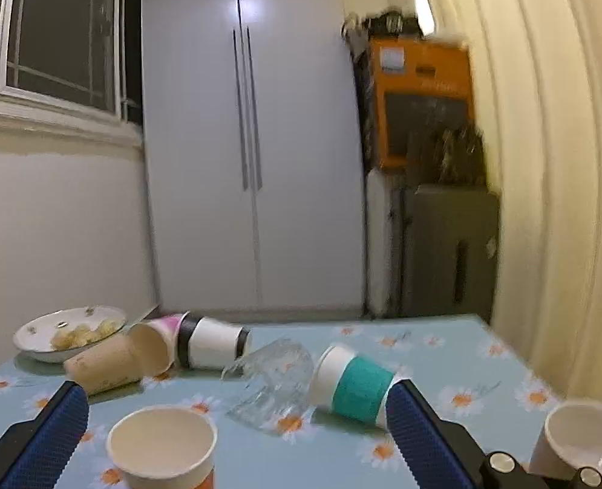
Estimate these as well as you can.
Q1. How far into the scene is the spot at pixel [47, 292], counting from the camera? Roughly is fine.
A1. 36 inches.

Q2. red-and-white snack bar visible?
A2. Nope.

Q3. Can you see a black-and-white cup?
A3. Yep.

Q4. So is the spot at pixel [347, 155] further from the camera than 40 inches, would you say?
A4. Yep.

Q5. Which one is closer up, the white cupboard @ [251, 124] or the spot at pixel [95, 106]?
A5. The spot at pixel [95, 106].

Q6. What depth does the camera see the orange box at? Roughly is fine.
A6. 53 inches.

Q7. Find a tan cup and give the pixel.
A7. [118, 360]

